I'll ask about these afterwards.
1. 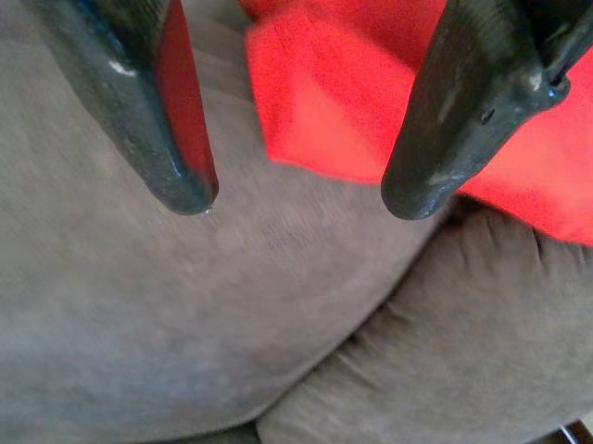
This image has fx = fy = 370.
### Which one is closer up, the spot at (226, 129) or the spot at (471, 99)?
The spot at (471, 99)

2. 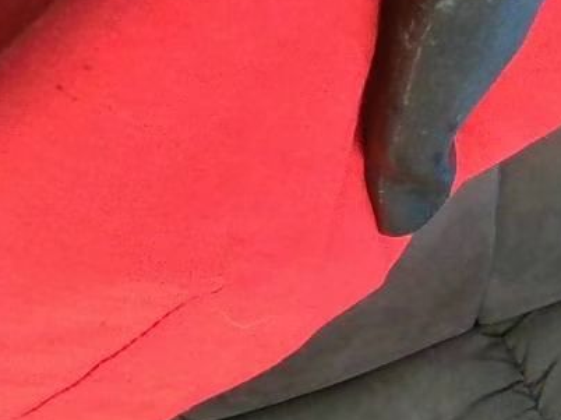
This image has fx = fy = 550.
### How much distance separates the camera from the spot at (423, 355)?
80.4 centimeters

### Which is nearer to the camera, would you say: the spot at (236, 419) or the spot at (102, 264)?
The spot at (102, 264)

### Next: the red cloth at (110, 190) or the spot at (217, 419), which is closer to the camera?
The red cloth at (110, 190)

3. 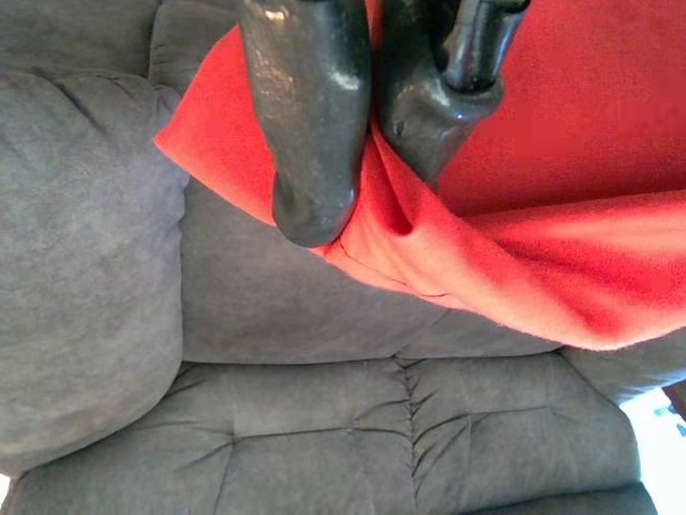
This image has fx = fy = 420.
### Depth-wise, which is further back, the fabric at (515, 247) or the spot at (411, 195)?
The fabric at (515, 247)

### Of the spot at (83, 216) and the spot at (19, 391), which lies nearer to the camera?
The spot at (83, 216)

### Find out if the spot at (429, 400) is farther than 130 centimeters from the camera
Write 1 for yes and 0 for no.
0

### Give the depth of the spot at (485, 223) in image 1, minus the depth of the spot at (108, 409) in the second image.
21.5 centimeters

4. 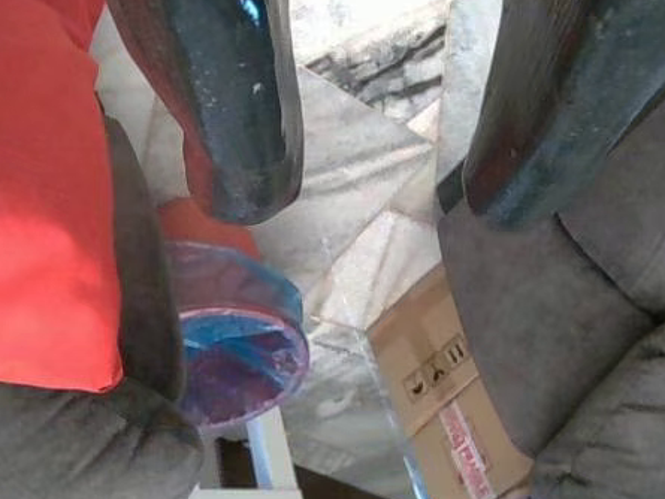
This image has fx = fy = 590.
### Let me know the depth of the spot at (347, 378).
135.4 centimeters

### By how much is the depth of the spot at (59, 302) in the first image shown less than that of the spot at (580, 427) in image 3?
75.7 centimeters

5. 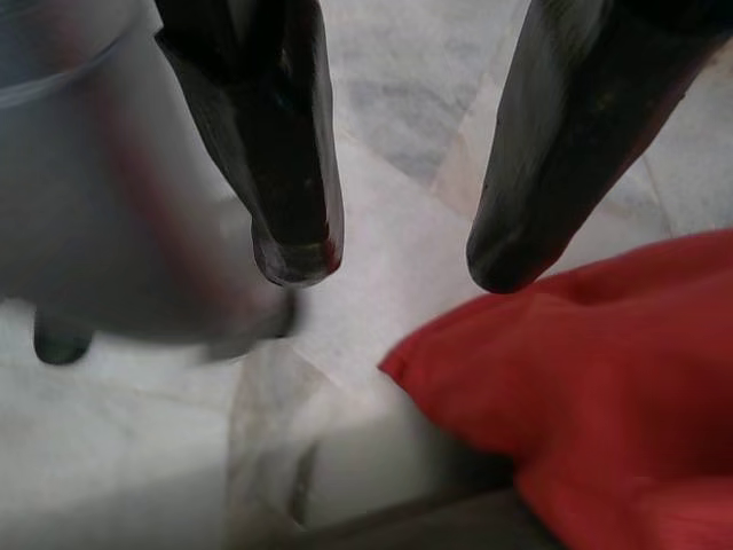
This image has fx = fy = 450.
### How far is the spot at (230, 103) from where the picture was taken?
5.5 centimeters

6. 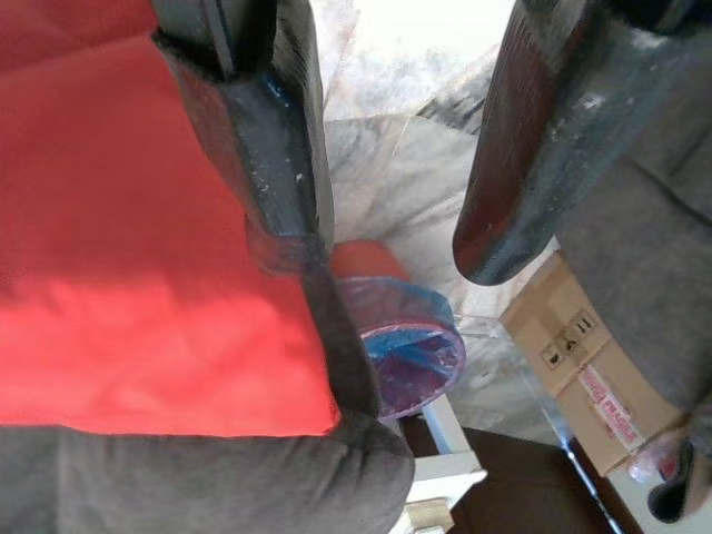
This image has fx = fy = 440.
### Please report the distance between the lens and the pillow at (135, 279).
22.7 centimeters

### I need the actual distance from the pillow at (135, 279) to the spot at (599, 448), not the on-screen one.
94.2 centimeters

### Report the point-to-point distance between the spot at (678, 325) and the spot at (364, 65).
57.4 centimeters

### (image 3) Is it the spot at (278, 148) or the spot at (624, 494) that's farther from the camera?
The spot at (624, 494)

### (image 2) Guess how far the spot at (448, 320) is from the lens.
75.2 centimeters

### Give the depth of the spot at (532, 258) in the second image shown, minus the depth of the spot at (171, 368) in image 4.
21.2 centimeters

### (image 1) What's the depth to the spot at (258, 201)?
26.2 centimeters

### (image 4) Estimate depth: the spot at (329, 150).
89.8 centimeters

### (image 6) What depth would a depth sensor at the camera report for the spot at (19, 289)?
20.2 centimeters

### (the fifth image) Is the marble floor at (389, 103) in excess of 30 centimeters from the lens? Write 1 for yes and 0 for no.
1

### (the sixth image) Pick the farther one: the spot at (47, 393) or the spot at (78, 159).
The spot at (78, 159)

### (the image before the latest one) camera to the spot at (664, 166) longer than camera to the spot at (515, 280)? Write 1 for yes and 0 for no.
1

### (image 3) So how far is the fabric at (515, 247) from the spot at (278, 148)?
5.2 centimeters

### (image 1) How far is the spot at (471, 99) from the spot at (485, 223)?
29.0 centimeters

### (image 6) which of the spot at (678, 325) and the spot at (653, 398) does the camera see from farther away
The spot at (653, 398)

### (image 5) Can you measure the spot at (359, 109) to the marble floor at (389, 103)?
4.7 centimeters

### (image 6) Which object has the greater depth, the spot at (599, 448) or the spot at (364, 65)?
The spot at (599, 448)

